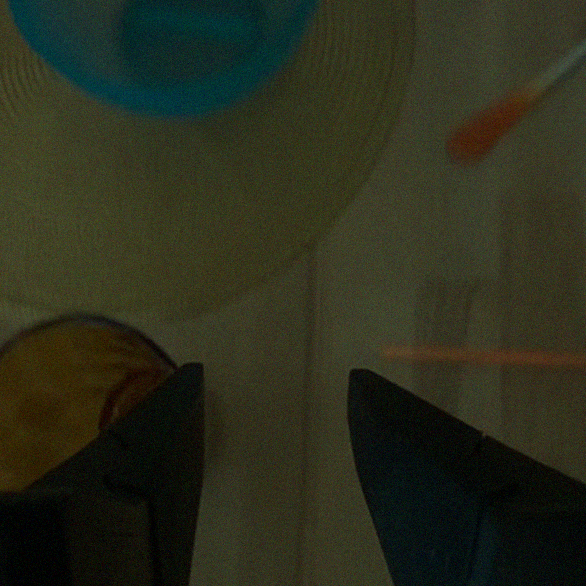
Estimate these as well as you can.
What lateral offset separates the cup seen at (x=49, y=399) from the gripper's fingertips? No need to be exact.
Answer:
8 centimetres left
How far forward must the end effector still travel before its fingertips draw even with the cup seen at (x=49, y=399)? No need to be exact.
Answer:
7 centimetres
